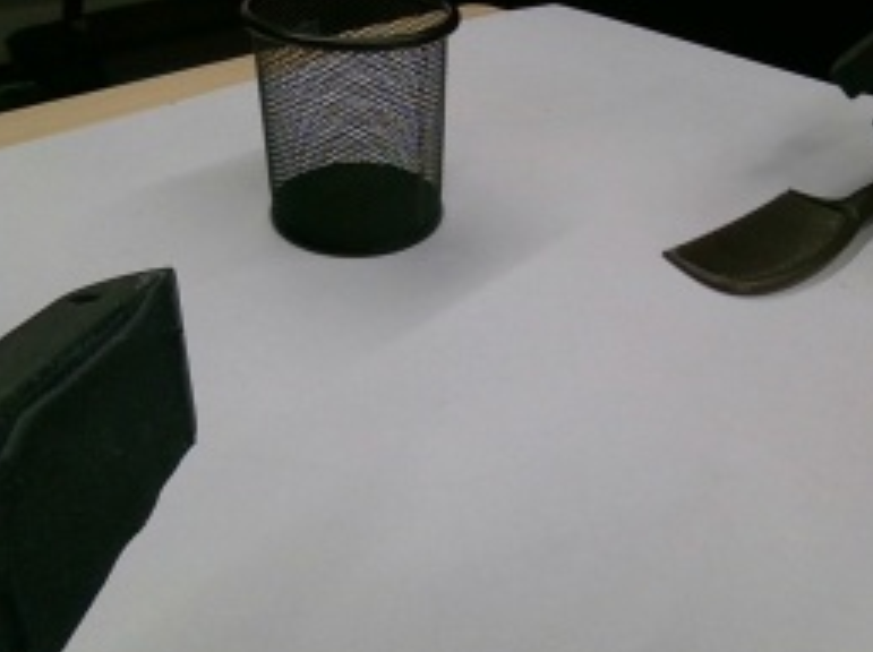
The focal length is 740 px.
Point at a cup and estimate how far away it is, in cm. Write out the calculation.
Pixel: (348, 212)
Endpoints: (263, 117), (443, 117)
Span in the image = 443 − 263 = 180 px
True span ≈ 7.6 cm
Distance = focal length × true span / span in the image = 740 × 7.6 / 180 = 31.2 cm
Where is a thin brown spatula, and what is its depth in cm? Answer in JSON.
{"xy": [776, 246], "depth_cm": 36.1}
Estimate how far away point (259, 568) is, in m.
0.206
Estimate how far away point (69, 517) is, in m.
0.071
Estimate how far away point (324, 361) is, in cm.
27.7
